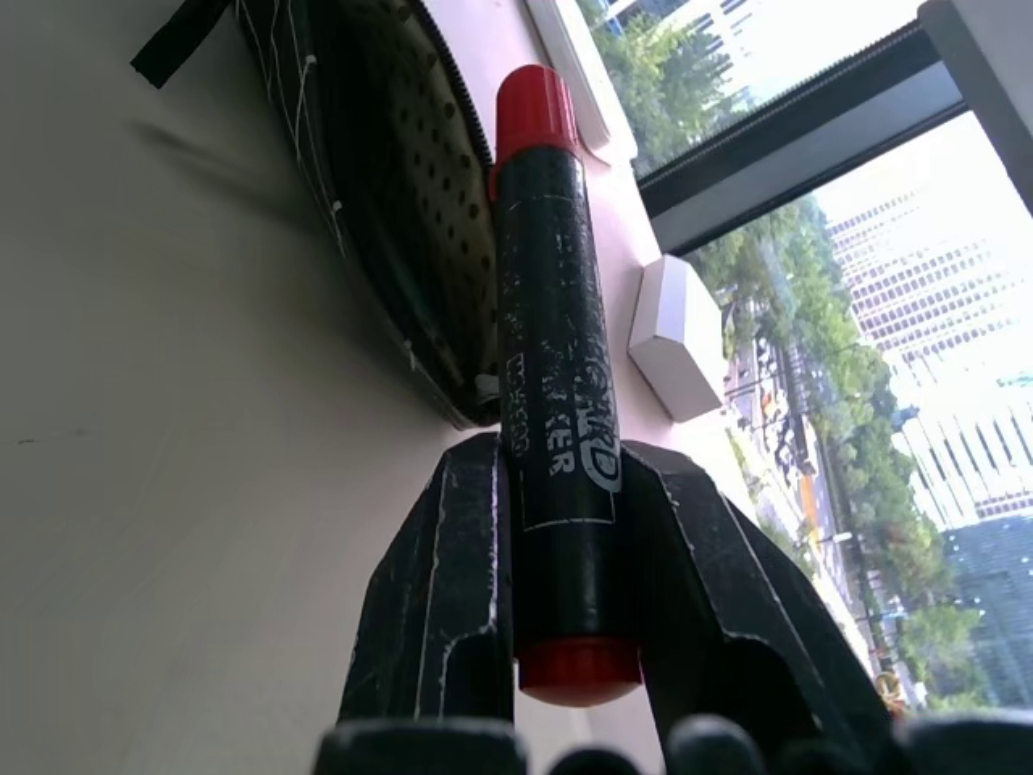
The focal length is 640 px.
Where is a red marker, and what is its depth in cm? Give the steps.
Position in the image: (552, 380)
Edges: (500, 390), (613, 380)
Size in pixels = √((613 − 500)² + (390 − 380)²) = 113 px
Real size ≈ 1.7 cm
Distance from the camera = focal length × real size / size in pixels = 640 × 1.7 / 113 = 9.6 cm
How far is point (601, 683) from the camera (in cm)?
7.2
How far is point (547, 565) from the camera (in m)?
0.077
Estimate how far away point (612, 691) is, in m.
0.075
